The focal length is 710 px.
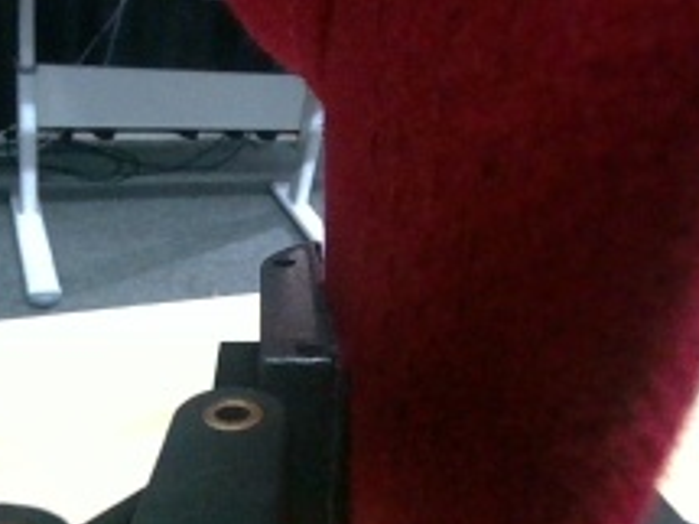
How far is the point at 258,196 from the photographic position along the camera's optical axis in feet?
6.508

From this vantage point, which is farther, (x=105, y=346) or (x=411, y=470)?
(x=105, y=346)

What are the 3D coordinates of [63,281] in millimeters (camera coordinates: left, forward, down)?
(610, 1449, 41)

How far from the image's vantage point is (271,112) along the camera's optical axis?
181.1cm

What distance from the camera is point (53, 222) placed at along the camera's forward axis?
1641mm

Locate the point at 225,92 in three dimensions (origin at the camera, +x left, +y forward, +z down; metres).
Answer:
(0.307, 1.727, -0.416)

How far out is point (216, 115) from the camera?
5.755 ft

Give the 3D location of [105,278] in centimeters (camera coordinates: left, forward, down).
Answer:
(53.2, 149.0, 3.5)

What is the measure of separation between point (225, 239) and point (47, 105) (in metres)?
0.520

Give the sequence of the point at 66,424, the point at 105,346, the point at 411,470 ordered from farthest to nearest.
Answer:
the point at 105,346 > the point at 66,424 > the point at 411,470

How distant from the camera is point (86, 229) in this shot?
1645 millimetres

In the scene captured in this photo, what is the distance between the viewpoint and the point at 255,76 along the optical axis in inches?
68.11

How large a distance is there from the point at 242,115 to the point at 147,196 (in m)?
0.337

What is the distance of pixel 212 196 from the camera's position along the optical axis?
1.927 m

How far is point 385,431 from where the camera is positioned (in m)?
0.079

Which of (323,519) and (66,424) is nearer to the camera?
(323,519)

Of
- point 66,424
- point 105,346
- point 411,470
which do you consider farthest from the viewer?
point 105,346

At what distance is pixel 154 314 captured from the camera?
20.49 inches

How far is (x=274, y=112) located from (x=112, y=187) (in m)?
0.483

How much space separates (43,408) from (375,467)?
1.278 ft

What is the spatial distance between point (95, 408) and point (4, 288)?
1.137 meters
